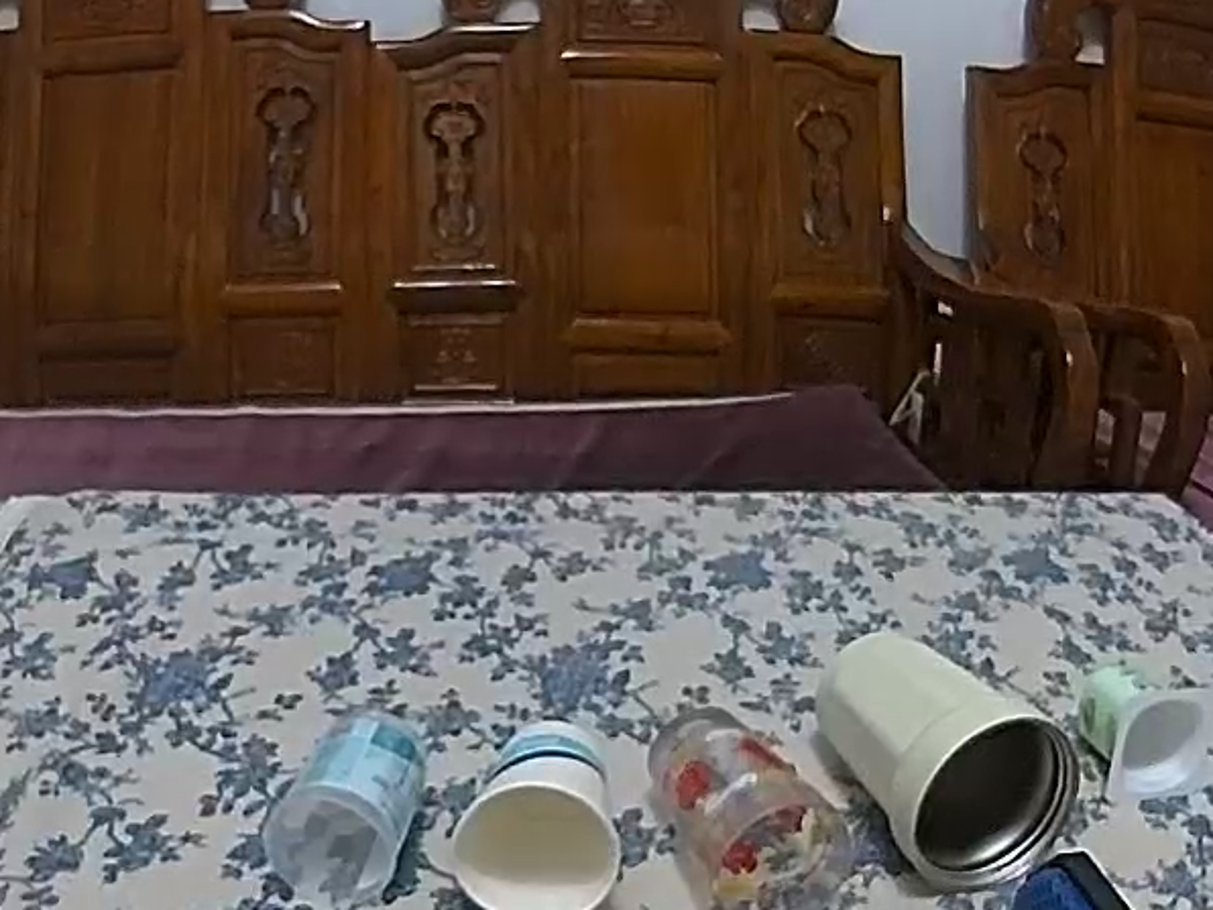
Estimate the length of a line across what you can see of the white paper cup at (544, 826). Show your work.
Real span ≈ 7.0 cm
Endpoints: (478, 788), (619, 870)
Apparent span = √((619 − 478)² + (870 − 788)²) = 163 px
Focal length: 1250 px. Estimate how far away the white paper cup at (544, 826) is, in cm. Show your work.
Depth = focal length × real span / apparent span = 1250 × 7.0 / 163 = 53.7 cm
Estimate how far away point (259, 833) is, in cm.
58.5
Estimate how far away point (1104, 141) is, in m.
1.567
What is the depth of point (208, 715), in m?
0.682
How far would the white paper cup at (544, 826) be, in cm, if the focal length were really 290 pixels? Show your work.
Depth = focal length × real span / apparent span = 290 × 7.0 / 163 = 12.5 cm
